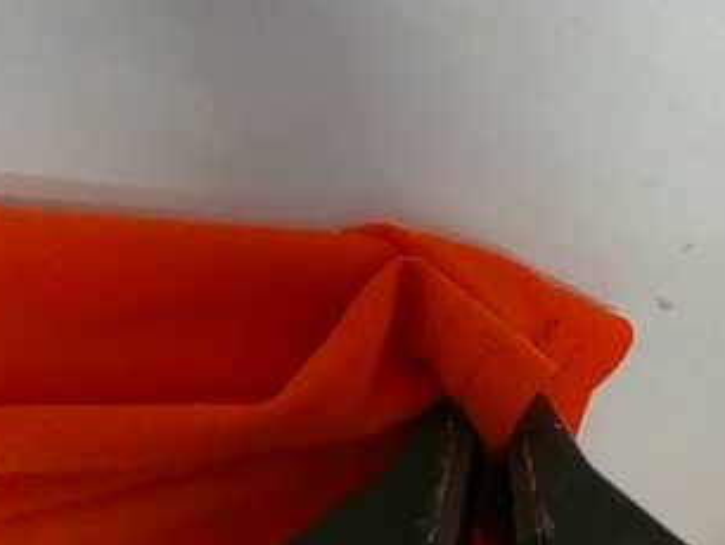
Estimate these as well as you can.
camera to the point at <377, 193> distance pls It's roughly 13.0 centimeters from the lens.
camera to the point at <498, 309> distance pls It's roughly 14.0 centimeters from the lens.
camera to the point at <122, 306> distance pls It's roughly 11.2 centimeters from the lens.
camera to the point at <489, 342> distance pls It's roughly 12.4 centimeters from the lens.
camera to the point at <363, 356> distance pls It's roughly 12.3 centimeters from the lens.
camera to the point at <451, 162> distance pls It's roughly 13.3 centimeters from the lens.
